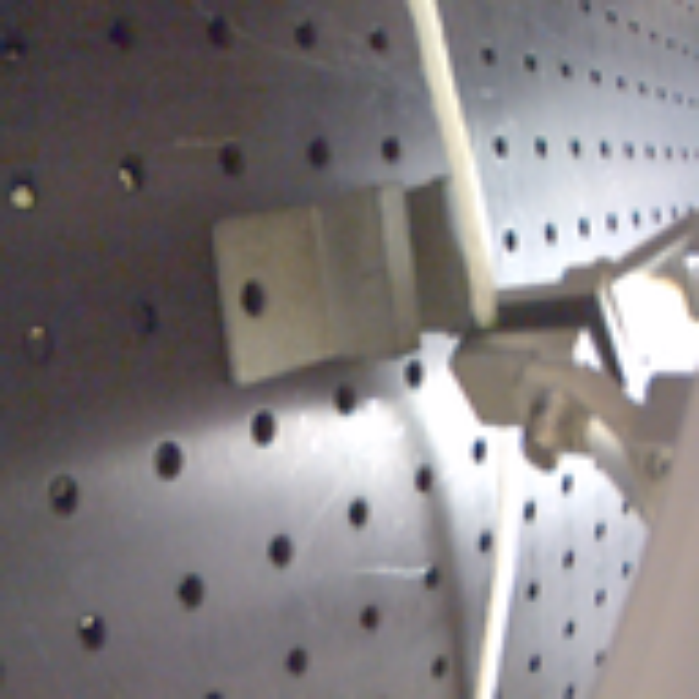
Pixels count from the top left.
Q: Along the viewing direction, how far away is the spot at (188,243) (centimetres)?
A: 12.7 centimetres.
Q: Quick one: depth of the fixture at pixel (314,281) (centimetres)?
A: 14.2 centimetres.
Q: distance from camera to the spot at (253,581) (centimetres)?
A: 13.9 centimetres.
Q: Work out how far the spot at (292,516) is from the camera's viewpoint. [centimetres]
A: 14.5 centimetres.
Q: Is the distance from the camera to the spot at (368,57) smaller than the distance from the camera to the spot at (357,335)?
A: No.
